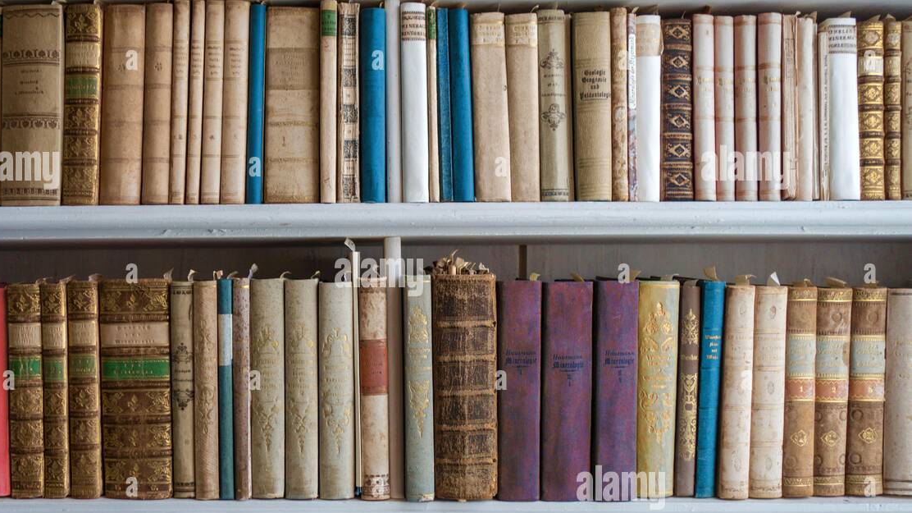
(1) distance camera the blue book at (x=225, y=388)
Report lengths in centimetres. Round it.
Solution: 91
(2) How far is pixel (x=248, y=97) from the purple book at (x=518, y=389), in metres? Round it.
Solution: 0.35
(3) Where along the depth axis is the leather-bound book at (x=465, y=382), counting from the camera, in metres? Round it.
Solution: 0.90
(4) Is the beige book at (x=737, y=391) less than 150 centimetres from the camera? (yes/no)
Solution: yes
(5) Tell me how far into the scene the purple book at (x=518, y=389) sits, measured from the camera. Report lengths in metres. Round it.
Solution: 0.91
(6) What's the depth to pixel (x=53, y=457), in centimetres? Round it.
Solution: 91
